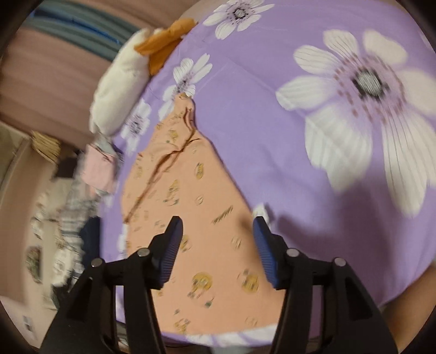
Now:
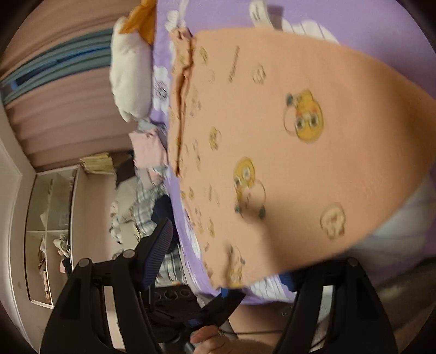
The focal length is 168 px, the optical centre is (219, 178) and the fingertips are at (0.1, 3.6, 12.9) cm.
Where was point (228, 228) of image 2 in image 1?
[176, 300]
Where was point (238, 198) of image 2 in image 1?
[192, 290]
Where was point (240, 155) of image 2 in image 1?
[203, 270]
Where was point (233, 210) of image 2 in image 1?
[185, 293]
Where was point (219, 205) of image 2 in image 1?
[171, 283]
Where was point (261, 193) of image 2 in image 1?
[210, 296]
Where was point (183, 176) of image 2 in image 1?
[133, 230]
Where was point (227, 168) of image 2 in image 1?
[188, 270]
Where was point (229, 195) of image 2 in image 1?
[184, 284]
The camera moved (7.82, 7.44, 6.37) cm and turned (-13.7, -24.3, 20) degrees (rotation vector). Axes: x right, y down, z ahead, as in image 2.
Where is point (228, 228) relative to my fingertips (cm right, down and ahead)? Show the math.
In image 1: (176, 300)
Lens distortion: large, but it has little effect on this depth
Without the rotation = (176, 300) rotated by (13.7, 24.3, -20) degrees = (282, 244)
Shift in x = 282 − 228 = 54 px
Pixels from centre = 282 − 219 = 63 px
Depth = (focal length × move right − pixels from centre × move ahead) ÷ shift = (168 × 7.82 − 63 × 6.37) ÷ 54 = (1313.76 − 401.31) ÷ 54 = 912.45 ÷ 54 = 16.9 cm
Right of the camera ≈ 1.0 cm
Down from the camera ≈ 5.2 cm
Offset = (right, down, depth) − fingertips = (1.0, 5.2, 16.9) − (0.1, 3.6, 12.9) = (0.9, 1.6, 4.0) cm
Between the fingers? no
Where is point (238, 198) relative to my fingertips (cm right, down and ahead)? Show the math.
In image 1: (192, 290)
Lens distortion: large, but it has little effect on this depth
Without the rotation = (192, 290) rotated by (13.7, 24.3, -20) degrees = (294, 235)
Shift in x = 294 − 238 = 56 px
Pixels from centre = 294 − 219 = 75 px
Depth = (focal length × move right − pixels from centre × move ahead) ÷ shift = (168 × 7.82 − 75 × 6.37) ÷ 56 = (1313.76 − 477.75) ÷ 56 = 836.01 ÷ 56 = 14.9 cm
Right of the camera = (x − centre x) × depth ÷ focal length = (238 − 219) × 14.9 ÷ 168 = 1.7 cm
Down from the camera = (y − centre y) × depth ÷ focal length = (198 − 178) × 14.9 ÷ 168 = 1.8 cm
Offset = (right, down, depth) − fingertips = (1.7, 1.8, 14.9) − (0.1, 3.6, 12.9) = (1.6, -1.8, 2.0) cm
Between the fingers? no
